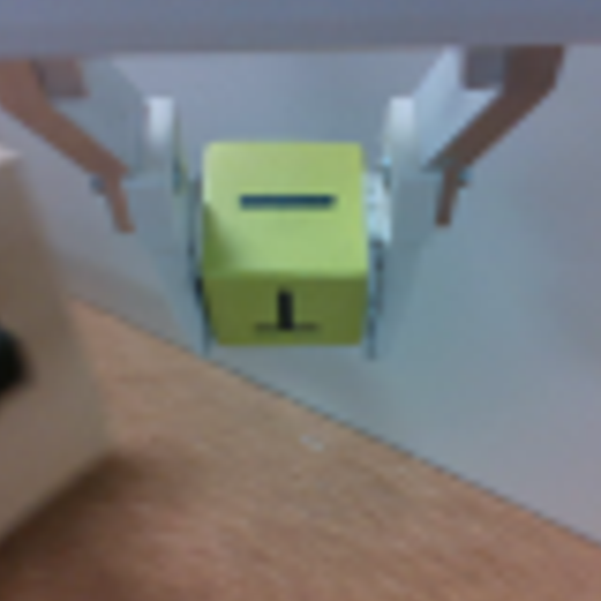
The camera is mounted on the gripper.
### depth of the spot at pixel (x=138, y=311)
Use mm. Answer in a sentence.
Looking through the camera, the spot at pixel (x=138, y=311) is about 548 millimeters away.

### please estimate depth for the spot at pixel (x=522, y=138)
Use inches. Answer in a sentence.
The camera sees the spot at pixel (x=522, y=138) at a depth of 12.9 inches.

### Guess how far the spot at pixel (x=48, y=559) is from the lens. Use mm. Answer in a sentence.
From the lens, the spot at pixel (x=48, y=559) is about 392 millimeters away.

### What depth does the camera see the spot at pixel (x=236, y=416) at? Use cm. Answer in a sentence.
The spot at pixel (x=236, y=416) lies at roughly 47.0 centimeters from the camera.

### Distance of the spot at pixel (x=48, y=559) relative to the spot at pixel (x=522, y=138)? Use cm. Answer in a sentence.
Measured point to point, the spot at pixel (x=522, y=138) and the spot at pixel (x=48, y=559) are 29.7 centimeters apart.

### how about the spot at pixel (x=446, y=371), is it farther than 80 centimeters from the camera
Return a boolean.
false

